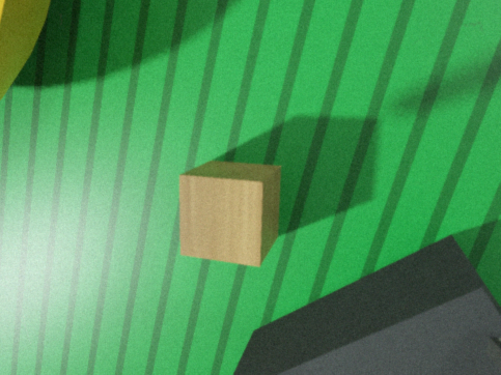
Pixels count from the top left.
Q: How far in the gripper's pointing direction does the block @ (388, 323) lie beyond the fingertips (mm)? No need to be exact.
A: 11 mm.
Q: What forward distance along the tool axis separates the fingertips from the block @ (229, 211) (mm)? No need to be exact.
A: 33 mm.
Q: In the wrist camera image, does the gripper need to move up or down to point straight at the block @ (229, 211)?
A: Up.
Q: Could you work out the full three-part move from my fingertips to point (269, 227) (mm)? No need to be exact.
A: 9 mm to the right, then 11 mm up, then 41 mm forward.
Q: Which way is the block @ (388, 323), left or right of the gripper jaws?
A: Right.
